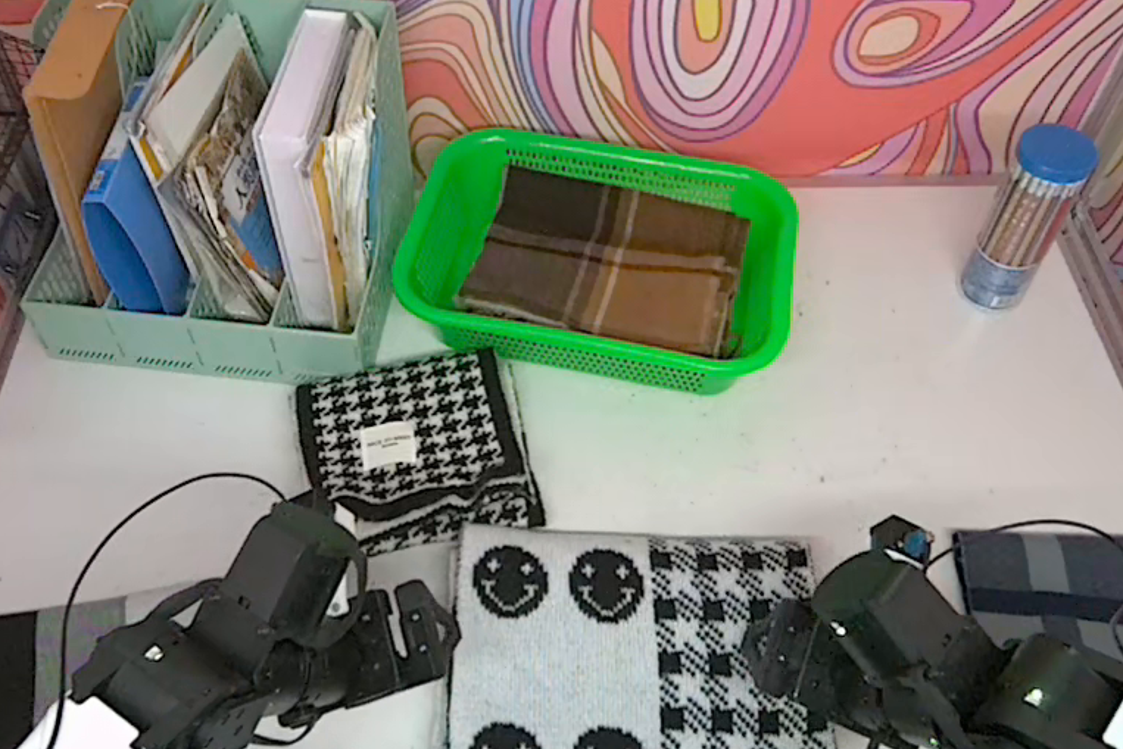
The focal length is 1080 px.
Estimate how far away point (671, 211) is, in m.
1.12
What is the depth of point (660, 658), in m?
0.84
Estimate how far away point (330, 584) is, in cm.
63.8
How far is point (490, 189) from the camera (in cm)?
114.9
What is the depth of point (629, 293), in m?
1.08
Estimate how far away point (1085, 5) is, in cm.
109.5
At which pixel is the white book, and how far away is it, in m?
(317, 124), 0.906 m
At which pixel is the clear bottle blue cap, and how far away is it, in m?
(1056, 161), 0.981 m
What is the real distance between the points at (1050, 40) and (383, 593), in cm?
89.3
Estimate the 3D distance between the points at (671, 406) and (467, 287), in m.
0.23
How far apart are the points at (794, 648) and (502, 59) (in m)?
0.67
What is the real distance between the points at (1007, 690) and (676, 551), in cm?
34.5
